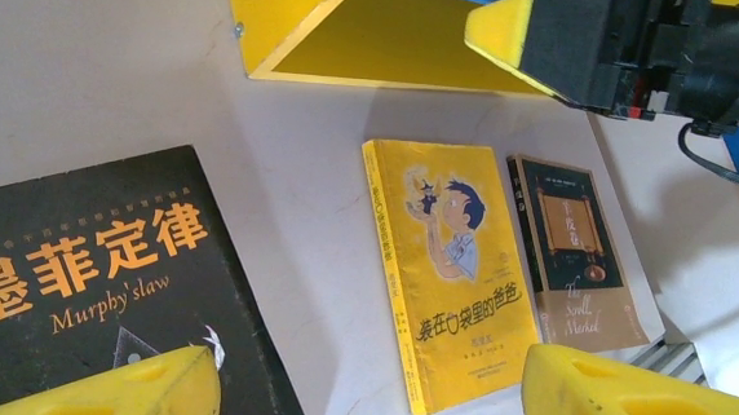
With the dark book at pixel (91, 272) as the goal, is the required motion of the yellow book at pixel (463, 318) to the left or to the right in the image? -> left
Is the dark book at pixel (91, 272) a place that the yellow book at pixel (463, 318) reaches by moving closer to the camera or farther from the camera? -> closer
